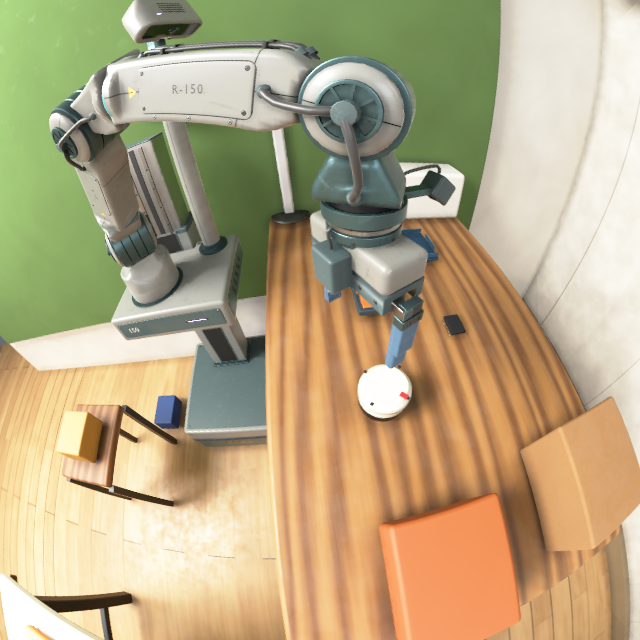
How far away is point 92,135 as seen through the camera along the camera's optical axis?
19.4 centimetres

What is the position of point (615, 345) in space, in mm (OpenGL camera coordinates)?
(1448, -125, -803)

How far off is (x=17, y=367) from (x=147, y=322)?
289.4 centimetres

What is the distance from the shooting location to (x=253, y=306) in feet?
4.44

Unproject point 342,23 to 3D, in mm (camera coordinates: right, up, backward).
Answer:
(63, 831, -457)

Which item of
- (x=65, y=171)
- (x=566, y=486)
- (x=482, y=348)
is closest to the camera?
(x=566, y=486)

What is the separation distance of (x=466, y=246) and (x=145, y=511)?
6.004 feet

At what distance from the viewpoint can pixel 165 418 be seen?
4.077 ft

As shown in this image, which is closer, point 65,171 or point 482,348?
point 482,348

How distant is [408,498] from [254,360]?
3.284ft

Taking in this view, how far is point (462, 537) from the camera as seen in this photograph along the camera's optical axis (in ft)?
0.79

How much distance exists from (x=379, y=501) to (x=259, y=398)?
2.749 feet

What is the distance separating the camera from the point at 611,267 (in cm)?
78.7

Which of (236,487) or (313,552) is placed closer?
(313,552)

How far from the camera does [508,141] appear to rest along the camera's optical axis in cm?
78.2

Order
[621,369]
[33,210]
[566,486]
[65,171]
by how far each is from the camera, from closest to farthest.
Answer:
[566,486]
[65,171]
[33,210]
[621,369]

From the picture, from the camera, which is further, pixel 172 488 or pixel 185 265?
pixel 172 488

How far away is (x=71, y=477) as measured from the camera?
651mm

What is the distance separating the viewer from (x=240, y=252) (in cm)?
80.0

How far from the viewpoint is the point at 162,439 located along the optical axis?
1252 mm

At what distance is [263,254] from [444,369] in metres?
0.81

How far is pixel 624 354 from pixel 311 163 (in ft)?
5.35

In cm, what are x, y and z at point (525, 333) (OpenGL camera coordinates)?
(50.7, -3.3, -55.6)
